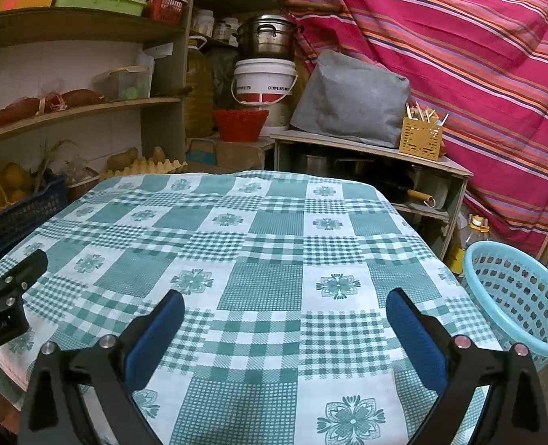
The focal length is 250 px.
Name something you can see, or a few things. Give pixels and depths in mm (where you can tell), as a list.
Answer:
- glossy pale-blue perforated plastic basket (523, 299)
- matt woven tablecloth (243, 259): 296 mm
- dull metal pot (269, 38): 866 mm

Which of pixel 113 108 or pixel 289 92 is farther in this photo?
pixel 289 92

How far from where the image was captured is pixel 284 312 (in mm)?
221

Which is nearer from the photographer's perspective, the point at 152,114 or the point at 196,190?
the point at 196,190

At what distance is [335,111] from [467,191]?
2.751 feet

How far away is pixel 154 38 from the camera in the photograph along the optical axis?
699 millimetres

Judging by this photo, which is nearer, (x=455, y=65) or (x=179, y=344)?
(x=179, y=344)

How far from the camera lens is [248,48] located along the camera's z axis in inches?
36.05

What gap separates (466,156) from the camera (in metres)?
0.90

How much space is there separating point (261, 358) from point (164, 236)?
23.8cm

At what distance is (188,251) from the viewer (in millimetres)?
306

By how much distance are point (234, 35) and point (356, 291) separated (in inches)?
51.54

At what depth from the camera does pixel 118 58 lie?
67.4 cm

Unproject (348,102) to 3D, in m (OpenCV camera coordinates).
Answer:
(0.280, -0.459, 0.826)

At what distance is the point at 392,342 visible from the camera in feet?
0.60

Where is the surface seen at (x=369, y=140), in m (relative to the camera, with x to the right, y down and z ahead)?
(0.362, -0.310, 0.848)

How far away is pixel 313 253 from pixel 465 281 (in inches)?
8.18

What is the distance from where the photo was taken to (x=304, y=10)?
95.5cm
